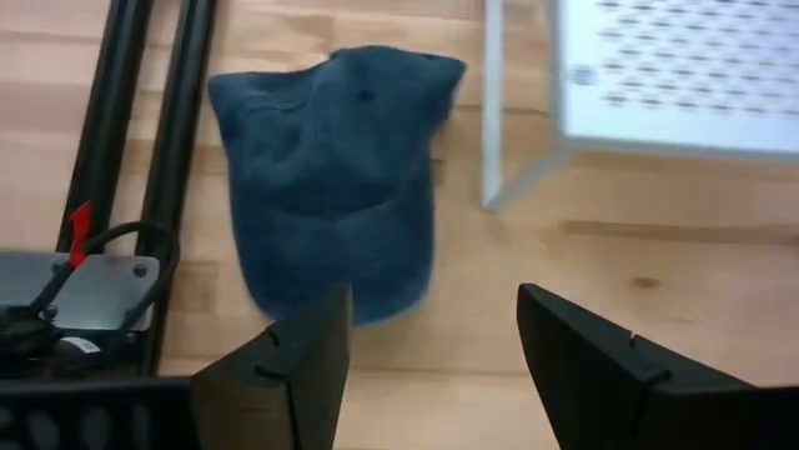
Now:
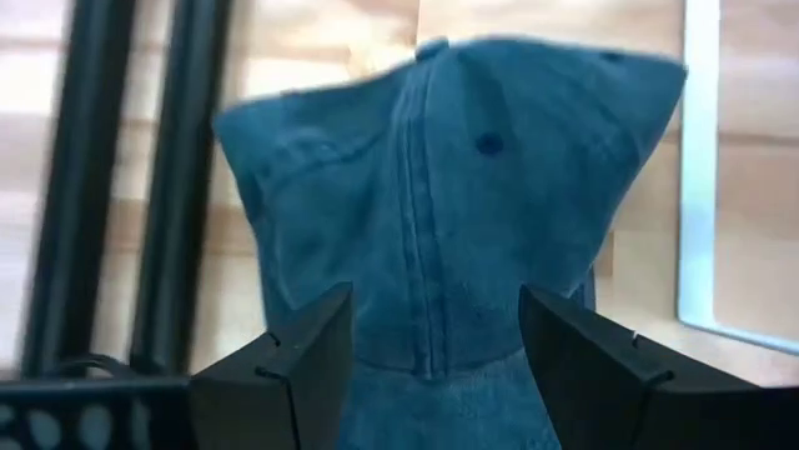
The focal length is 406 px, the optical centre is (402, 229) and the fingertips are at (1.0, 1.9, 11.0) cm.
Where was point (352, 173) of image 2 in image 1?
[289, 117]
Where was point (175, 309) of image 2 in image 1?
[171, 204]
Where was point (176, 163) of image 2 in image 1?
[177, 115]
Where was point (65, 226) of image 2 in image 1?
[98, 152]
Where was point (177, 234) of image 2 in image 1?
[175, 159]
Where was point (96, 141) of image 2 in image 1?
[121, 101]
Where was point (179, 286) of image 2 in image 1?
[174, 190]
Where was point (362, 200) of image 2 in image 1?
[294, 132]
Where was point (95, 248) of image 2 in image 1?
[116, 168]
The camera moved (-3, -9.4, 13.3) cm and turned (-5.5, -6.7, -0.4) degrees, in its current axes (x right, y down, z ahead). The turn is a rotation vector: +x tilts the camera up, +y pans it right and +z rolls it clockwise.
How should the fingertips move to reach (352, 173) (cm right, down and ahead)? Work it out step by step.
In image 1: (289, 117)
Lens distortion: small
With the camera's turn undone = (289, 117) rotated by (5.5, 6.7, 0.4) degrees = (337, 77)
Shift in y = 77 - 173 = -96 px
Pixels from centre = 77 - 229 = -152 px
Depth = (focal length * move down - pixels from centre * move ahead) / shift = (406 * (-9.4) - (-152) * 13.3) / (-96) = (-3816.4 - (-2021.6)) / (-96) = -1794.8 / (-96) = 18.7 cm
Right of the camera = (x - centre x) * depth / focal length = (352 - 402) * 18.7 / 406 = -2.3 cm
Down from the camera = (y - centre y) * depth / focal length = (173 - 229) * 18.7 / 406 = -2.6 cm
From the fingertips = (right, down, depth) - fingertips = (-2.3, -2.6, 18.7) - (1.0, 1.9, 11.0) = (-3.3, -4.5, 7.7) cm
If I closed now, would that point be between the fingertips? no
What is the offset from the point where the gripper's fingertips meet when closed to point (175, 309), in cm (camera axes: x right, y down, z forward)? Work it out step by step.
In image 1: (171, 204)
Lens distortion: small
With the camera's turn undone = (171, 204) rotated by (5.5, 6.7, 0.4) degrees = (229, 166)
Shift in y = 166 - 309 = -143 px
Pixels from centre = 166 - 229 = -63 px
Depth = (focal length * move down - pixels from centre * move ahead) / shift = (406 * (-9.4) - (-63) * 13.3) / (-143) = (-3816.4 - (-837.9)) / (-143) = -2978.5 / (-143) = 20.8 cm
Right of the camera ≈ -11.8 cm
Down from the camera ≈ 4.1 cm
From the fingertips = (right, down, depth) - fingertips = (-11.8, 4.1, 20.8) - (1.0, 1.9, 11.0) = (-12.8, 2.2, 9.8) cm
If I closed now, would that point be between the fingertips? no
